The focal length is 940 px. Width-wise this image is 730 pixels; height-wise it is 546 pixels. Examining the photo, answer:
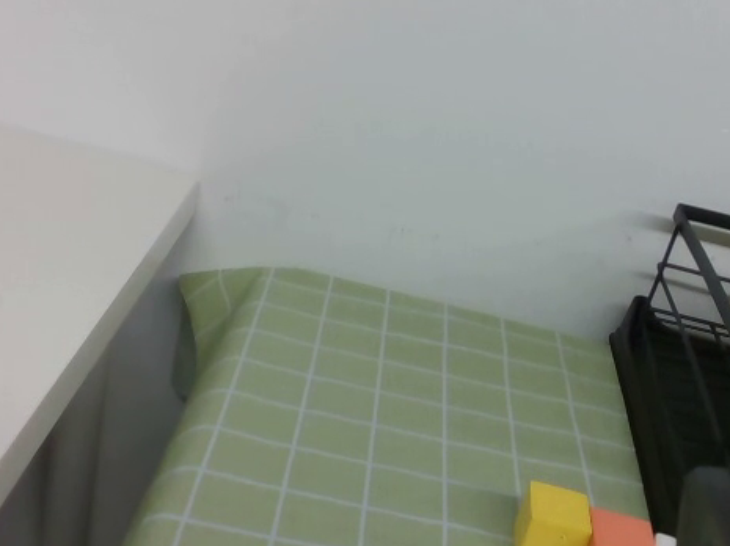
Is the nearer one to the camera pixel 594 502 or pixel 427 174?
pixel 594 502

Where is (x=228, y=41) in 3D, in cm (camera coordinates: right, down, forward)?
(-10.8, -18.3, 76.2)

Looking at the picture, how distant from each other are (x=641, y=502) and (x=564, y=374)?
15.9 centimetres

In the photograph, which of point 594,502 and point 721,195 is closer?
point 594,502

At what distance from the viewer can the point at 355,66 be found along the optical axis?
75.7 centimetres

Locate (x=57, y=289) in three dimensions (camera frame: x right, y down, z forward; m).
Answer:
(-0.208, 0.011, 0.651)

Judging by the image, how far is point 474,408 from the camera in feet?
2.311

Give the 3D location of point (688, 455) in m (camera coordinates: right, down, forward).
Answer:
(0.228, 0.129, 0.663)

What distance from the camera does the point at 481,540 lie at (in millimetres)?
572

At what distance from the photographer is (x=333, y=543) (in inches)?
21.40

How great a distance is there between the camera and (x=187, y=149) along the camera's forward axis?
0.806 m

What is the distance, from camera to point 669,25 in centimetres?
71.4

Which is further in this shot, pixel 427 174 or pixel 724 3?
pixel 427 174

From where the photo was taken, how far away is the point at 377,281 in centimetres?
84.6

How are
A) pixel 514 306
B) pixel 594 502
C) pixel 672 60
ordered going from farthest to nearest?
pixel 514 306, pixel 672 60, pixel 594 502

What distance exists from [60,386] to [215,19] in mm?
331

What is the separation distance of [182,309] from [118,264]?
18.7 centimetres

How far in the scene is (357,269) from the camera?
0.841m

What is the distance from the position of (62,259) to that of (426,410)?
0.284m

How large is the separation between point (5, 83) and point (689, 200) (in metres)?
0.572

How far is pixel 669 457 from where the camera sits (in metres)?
0.656

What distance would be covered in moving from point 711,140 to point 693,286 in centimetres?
13.3

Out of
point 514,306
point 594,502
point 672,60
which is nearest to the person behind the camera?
point 594,502
